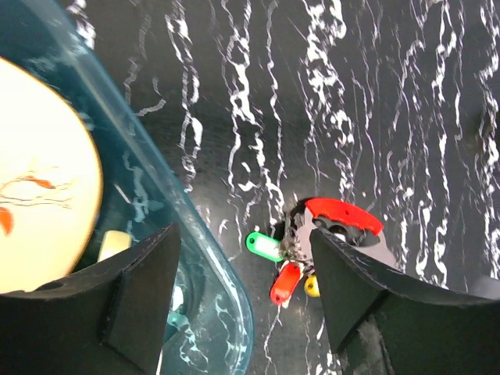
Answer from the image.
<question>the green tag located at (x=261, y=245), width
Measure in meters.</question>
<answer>0.021</answer>
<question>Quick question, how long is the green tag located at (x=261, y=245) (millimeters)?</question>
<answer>39</answer>
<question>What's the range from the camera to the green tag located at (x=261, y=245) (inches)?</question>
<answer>12.8</answer>
